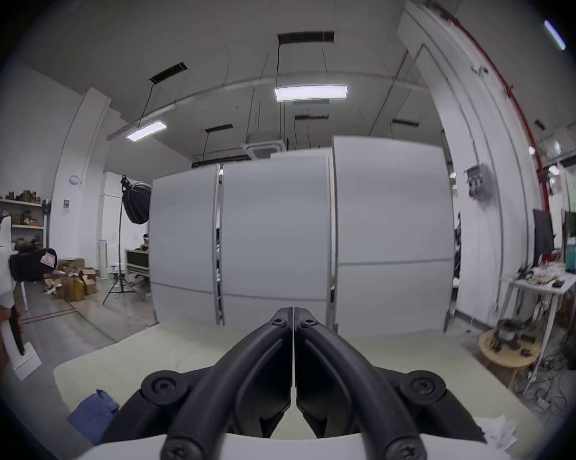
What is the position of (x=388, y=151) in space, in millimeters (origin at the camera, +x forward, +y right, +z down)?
(1439, 905, -713)

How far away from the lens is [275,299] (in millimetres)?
1524

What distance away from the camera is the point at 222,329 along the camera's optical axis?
1139 mm

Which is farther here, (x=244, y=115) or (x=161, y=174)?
(x=161, y=174)

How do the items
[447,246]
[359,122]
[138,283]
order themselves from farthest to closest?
[359,122] → [138,283] → [447,246]

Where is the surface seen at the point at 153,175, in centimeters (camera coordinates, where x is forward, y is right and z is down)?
(645.2, -576.7, -233.4)

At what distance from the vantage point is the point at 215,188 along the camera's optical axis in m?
1.662

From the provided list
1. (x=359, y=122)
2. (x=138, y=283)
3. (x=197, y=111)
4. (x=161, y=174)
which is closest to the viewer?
(x=138, y=283)

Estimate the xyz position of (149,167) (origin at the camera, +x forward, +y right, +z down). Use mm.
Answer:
(6196, -5825, -2641)

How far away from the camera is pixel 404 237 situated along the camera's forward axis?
138.1 centimetres

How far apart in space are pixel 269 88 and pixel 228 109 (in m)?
1.733

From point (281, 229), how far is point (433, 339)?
140.1 cm

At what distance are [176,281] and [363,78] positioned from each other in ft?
15.531

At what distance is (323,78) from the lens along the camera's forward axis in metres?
3.012

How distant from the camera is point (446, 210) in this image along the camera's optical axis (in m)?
1.331

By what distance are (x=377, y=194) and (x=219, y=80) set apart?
209.09 inches

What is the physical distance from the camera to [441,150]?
1.360 meters

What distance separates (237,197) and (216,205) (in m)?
0.229

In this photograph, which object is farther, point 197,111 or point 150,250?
point 197,111

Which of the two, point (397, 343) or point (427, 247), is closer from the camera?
point (397, 343)

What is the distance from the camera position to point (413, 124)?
5571 millimetres

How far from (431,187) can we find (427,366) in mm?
1471

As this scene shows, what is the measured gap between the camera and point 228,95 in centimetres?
478.1
